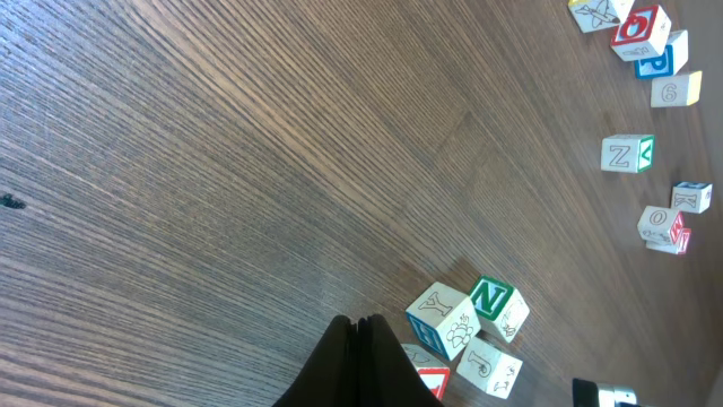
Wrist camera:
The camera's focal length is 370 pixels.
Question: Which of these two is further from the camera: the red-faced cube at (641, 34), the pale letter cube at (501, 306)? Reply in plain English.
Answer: The red-faced cube is the farther one.

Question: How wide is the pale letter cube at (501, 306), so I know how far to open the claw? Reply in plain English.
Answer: I'd put it at 0.039 meters.

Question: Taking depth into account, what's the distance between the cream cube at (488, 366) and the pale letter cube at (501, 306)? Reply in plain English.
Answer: Somewhere around 0.048 meters.

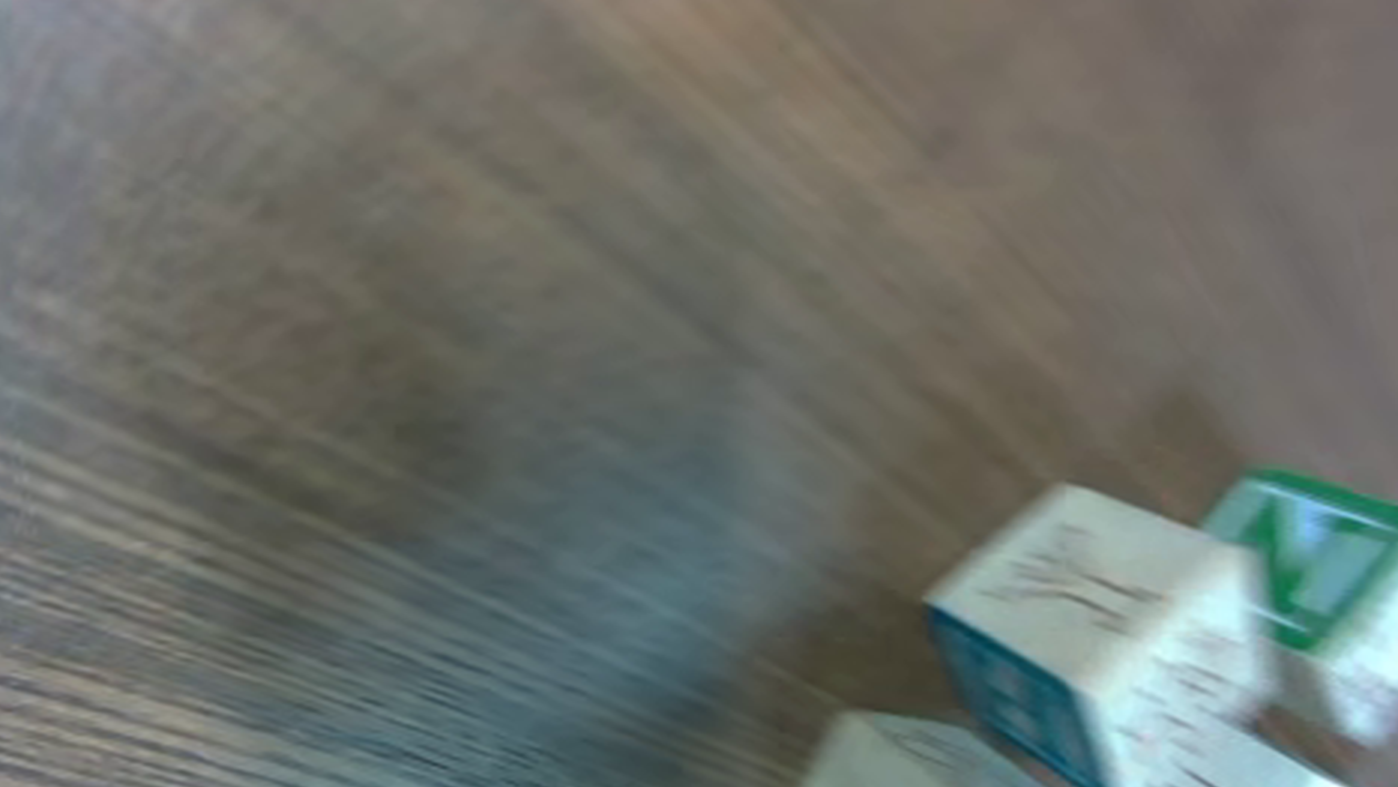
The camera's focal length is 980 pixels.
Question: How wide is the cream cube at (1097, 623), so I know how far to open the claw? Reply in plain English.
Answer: I'd put it at 0.043 meters.

